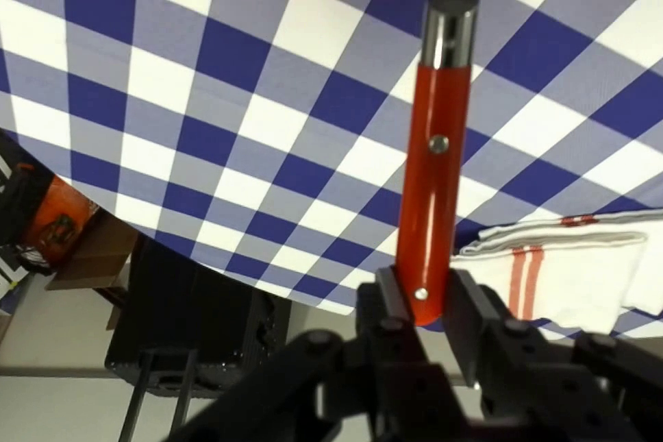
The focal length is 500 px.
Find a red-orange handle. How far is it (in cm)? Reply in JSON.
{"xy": [427, 216], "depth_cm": 15.2}
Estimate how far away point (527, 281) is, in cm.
45.0
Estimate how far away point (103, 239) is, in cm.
144.1
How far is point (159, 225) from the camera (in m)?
0.494
